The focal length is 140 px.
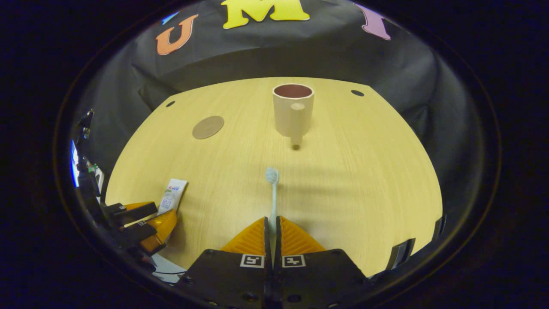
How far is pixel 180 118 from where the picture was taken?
386 mm

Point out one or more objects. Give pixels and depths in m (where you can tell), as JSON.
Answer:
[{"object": "toothbrush", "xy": [274, 205]}, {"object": "beige cup", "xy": [292, 109], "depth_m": 0.190}]

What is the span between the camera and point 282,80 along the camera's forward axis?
50.1cm

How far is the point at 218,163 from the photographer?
25.9cm

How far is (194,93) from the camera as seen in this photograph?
1.705 ft

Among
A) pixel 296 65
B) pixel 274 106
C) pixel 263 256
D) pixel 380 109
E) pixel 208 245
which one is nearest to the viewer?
pixel 263 256

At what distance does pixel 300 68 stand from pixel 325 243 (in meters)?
0.67

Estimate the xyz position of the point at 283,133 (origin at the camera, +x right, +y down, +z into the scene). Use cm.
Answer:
(1.8, -6.0, 28.8)

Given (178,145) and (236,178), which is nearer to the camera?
(236,178)

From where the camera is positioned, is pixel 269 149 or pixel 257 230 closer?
pixel 257 230

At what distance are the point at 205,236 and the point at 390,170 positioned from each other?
0.39 meters

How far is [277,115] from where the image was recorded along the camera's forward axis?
0.26m

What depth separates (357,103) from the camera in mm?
372

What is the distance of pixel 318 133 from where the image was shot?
29.3cm

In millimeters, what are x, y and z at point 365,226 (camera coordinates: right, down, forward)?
(148, 128, 162)

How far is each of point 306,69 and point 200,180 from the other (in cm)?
61.9

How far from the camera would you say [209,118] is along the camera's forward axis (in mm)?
361

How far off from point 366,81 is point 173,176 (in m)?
0.85
